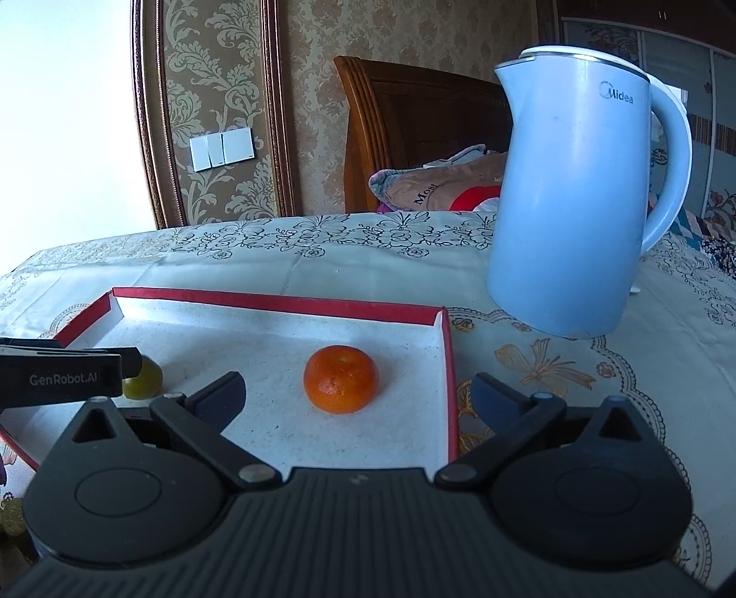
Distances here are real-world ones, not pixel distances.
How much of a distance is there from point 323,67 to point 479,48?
103.5cm

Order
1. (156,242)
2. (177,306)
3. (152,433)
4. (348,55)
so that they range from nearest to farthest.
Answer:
(152,433) < (177,306) < (156,242) < (348,55)

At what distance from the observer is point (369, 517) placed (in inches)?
1.79

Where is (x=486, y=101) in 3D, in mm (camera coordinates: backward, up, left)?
(-1436, 943, -642)

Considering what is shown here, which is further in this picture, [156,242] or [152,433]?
[156,242]

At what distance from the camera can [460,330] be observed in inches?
10.21

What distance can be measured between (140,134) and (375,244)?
25.81 inches

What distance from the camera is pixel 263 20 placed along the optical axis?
27.46 inches

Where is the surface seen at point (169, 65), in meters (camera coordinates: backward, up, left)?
(-0.604, 0.547, 0.454)

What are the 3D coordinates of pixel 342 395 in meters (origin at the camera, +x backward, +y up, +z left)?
(-0.180, -0.057, 0.008)

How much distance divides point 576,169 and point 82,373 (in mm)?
322

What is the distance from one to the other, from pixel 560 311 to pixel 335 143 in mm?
1002

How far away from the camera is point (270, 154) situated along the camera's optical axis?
893mm

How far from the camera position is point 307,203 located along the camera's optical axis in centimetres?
108.7

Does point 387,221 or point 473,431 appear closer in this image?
point 473,431

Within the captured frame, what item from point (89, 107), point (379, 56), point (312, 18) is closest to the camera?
point (89, 107)

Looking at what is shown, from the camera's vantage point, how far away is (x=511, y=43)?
1.564 meters

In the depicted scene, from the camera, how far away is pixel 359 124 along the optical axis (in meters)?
0.983

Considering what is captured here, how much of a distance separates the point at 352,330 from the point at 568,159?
0.204 m

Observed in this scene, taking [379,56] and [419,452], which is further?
[379,56]

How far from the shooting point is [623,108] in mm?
159

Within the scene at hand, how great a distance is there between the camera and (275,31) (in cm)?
73.4

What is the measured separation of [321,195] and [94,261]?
78.8 cm
